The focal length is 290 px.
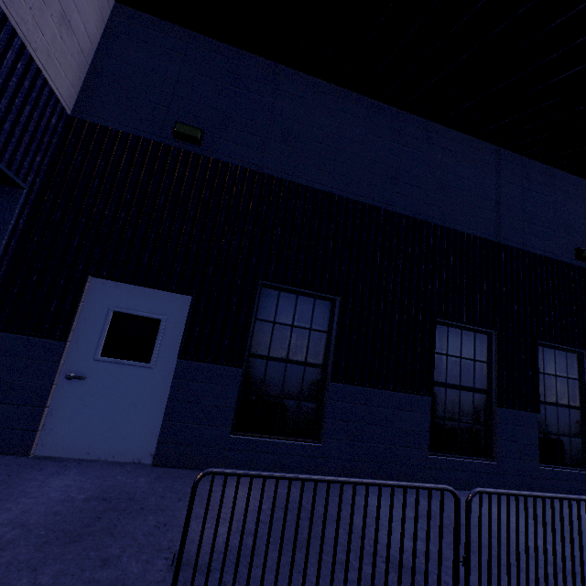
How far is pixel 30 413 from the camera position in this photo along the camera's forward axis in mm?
3906

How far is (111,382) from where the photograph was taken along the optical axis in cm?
427

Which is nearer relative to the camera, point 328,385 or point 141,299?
point 141,299

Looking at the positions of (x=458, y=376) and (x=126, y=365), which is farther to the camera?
(x=458, y=376)

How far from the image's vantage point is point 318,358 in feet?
16.9

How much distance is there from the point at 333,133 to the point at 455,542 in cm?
636

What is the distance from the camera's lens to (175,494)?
347 centimetres

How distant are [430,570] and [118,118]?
7358 mm

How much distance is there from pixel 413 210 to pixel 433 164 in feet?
4.33

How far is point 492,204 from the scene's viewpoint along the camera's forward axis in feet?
21.9

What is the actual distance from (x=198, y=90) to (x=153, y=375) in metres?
5.09

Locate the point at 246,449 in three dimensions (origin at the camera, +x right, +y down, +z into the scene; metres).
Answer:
(-0.71, 2.38, 4.47)

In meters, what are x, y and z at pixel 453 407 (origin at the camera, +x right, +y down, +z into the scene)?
(3.10, 2.21, 5.64)

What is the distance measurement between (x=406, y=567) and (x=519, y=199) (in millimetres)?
7659

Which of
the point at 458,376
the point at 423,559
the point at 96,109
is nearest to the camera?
the point at 423,559

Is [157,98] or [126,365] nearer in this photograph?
[126,365]

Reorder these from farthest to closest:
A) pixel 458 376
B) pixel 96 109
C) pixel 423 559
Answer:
pixel 458 376 > pixel 96 109 > pixel 423 559

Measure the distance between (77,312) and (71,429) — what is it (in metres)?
1.62

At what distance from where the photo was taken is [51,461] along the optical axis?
382cm

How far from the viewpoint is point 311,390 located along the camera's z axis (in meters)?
5.04

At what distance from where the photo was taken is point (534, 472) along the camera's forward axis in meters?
5.64

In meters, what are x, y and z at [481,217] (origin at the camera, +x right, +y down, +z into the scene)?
(4.19, -1.68, 6.52)

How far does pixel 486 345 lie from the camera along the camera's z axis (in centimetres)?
610
